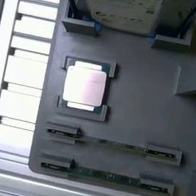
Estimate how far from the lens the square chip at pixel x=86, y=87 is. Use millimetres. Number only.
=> 314
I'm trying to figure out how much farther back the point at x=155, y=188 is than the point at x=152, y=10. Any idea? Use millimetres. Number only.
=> 50
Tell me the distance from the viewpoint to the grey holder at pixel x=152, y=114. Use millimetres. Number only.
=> 323
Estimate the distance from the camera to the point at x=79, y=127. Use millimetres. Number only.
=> 324
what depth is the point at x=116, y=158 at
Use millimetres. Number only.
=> 323
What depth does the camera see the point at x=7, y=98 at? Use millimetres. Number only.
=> 340
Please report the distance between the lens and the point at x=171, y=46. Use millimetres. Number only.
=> 302
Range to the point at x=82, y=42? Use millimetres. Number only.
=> 330
